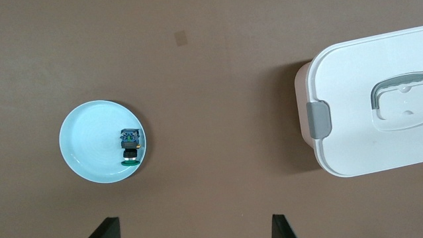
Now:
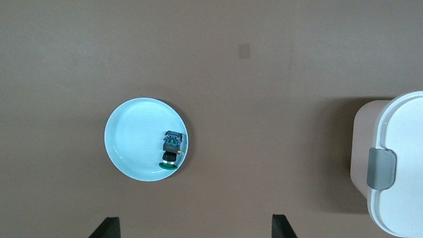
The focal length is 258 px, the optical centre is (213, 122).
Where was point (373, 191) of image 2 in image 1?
[316, 141]
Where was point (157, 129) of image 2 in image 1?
[112, 129]
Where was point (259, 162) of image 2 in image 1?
[218, 141]
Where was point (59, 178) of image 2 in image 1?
[21, 199]
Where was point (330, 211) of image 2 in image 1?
[292, 173]
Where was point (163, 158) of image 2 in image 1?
[124, 155]
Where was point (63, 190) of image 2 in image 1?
[29, 211]
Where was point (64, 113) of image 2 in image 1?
[12, 132]
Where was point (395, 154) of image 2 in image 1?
[327, 103]
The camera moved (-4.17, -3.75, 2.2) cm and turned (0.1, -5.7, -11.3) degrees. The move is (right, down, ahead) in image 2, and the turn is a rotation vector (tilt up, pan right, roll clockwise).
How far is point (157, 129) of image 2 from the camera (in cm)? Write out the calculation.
Match in image 1: (112, 129)
Lens distortion: small
With the camera's turn undone = (112, 129) rotated by (-0.1, 5.7, 11.3) degrees = (141, 112)
Disparity in y = 112 - 129 = -17 px
Pixels from centre = 112 - 122 = -10 px
Depth = (focal length * move down - pixels from centre * move ahead) / disparity = (258 * (-3.75) - (-10) * 2.2) / (-17) = (-967.5 - (-22)) / (-17) = -945.5 / (-17) = 55.6 cm
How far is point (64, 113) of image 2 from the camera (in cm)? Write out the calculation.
Match in image 1: (12, 132)
Lens distortion: small
With the camera's turn undone = (12, 132) rotated by (-0.1, 5.7, 11.3) degrees = (52, 97)
Disparity in y = 97 - 113 = -16 px
Pixels from centre = 97 - 122 = -25 px
Depth = (focal length * move down - pixels from centre * move ahead) / disparity = (258 * (-3.75) - (-25) * 2.2) / (-16) = (-967.5 - (-55)) / (-16) = -912.5 / (-16) = 57.0 cm
